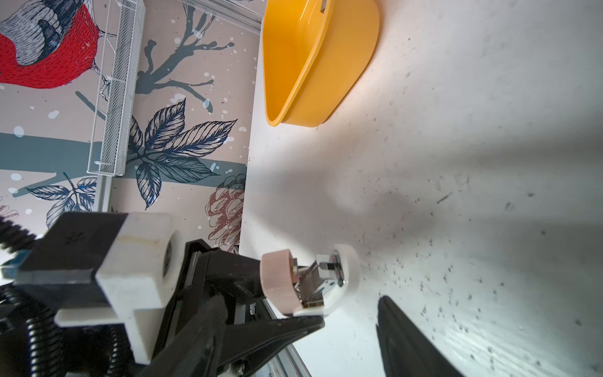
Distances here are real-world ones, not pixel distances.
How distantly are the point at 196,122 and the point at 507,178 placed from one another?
748 mm

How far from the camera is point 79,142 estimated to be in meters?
0.56

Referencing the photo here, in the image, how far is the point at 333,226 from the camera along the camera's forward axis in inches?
9.33

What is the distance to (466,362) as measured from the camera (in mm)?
116

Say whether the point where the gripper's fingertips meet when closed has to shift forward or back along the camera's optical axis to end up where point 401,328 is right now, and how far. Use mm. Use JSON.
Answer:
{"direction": "back", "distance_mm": 19}

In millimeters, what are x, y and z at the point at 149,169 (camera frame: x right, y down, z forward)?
(-453, -45, 631)

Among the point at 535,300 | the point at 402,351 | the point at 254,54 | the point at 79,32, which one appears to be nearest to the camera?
the point at 402,351

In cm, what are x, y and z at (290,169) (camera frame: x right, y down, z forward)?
(-1.7, -2.5, 36.0)

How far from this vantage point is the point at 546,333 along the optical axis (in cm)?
9.2

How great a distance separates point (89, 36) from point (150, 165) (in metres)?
0.34

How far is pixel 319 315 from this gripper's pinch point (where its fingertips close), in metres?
0.06

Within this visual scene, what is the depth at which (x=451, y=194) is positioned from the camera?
132mm

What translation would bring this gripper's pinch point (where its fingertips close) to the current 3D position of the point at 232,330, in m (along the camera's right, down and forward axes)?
(-0.041, 0.034, 0.037)

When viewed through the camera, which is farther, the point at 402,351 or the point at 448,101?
the point at 448,101

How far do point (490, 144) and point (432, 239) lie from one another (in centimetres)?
6.1

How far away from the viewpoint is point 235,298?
18.1cm

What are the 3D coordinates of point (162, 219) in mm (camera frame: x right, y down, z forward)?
(-64, 15, 98)

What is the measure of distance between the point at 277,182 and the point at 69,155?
58.5 cm

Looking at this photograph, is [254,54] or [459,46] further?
[254,54]

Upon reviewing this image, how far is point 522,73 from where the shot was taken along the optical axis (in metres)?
0.11

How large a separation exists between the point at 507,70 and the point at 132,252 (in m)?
0.20

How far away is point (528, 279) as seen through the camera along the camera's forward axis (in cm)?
9.8

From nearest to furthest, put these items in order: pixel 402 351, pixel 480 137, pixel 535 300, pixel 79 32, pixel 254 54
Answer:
1. pixel 402 351
2. pixel 535 300
3. pixel 480 137
4. pixel 79 32
5. pixel 254 54

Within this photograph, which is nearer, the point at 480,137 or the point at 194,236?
the point at 480,137

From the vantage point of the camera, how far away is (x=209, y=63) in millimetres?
692

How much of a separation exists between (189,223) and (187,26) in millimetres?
579

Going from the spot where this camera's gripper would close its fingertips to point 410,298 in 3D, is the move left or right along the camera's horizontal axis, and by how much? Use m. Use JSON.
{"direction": "right", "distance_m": 0.078}
